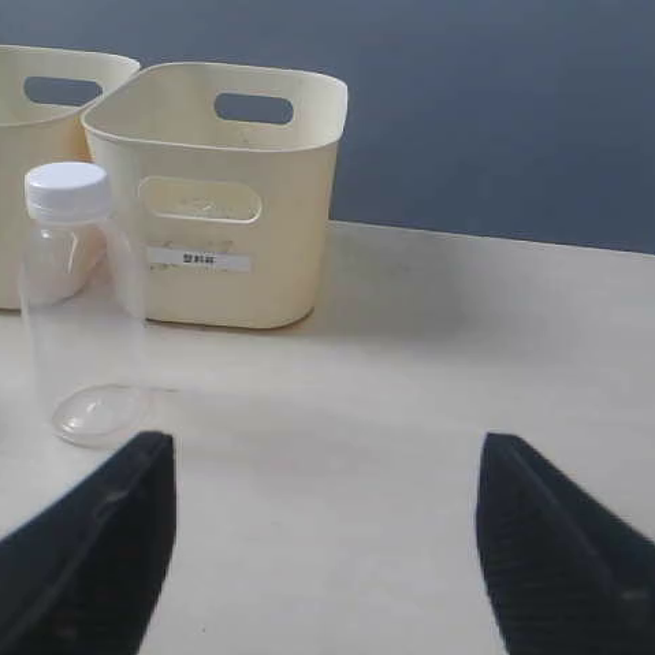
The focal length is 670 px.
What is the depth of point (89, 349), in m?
0.351
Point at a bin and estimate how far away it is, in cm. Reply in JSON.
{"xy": [222, 178], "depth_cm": 42.6}
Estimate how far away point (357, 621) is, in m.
0.302
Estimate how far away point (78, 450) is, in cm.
38.4
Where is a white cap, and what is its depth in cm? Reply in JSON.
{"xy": [67, 192], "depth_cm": 32.0}
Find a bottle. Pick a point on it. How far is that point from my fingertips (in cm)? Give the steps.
Where the fingertips would meet: at (331, 478), depth ≈ 12.0 cm
Bottle: at (82, 270), depth ≈ 33.6 cm
Forward = object depth - fingertip depth = 33.6 - 12.0 = 21.6 cm
Right of the fingertips ≈ -12.4 cm
Down from the fingertips ≈ -4.7 cm
Total distance = sqrt(forward^2 + right^2 + down^2) = sqrt(21.6^2 + (-12.4)^2 + (-4.7)^2) = 25.3 cm
